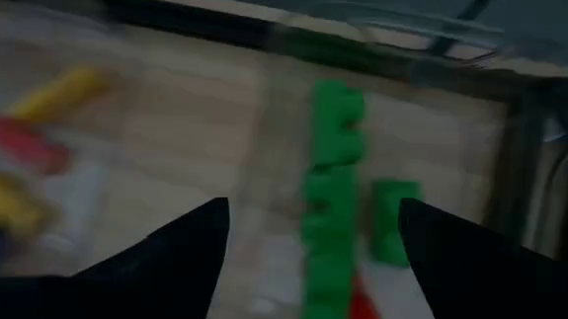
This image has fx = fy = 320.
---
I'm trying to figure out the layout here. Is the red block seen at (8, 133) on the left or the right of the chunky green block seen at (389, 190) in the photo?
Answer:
left
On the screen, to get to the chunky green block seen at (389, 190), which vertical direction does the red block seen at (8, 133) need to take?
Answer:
down
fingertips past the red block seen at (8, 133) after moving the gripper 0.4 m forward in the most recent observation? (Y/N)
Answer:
Y
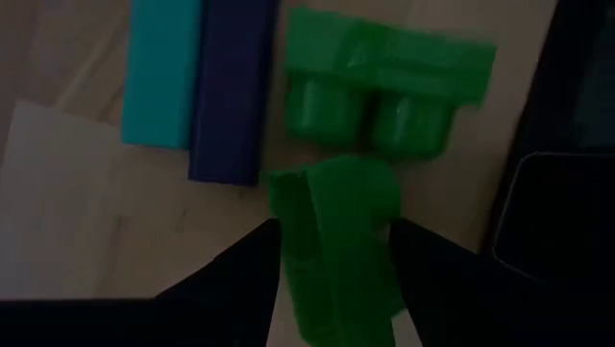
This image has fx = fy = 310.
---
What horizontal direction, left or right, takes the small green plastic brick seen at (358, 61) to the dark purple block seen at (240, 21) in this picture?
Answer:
left
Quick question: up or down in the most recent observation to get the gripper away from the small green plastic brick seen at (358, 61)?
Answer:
down
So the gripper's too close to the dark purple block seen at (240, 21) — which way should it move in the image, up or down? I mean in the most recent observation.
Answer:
down
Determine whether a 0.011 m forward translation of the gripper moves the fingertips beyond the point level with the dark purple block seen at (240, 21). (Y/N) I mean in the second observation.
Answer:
N
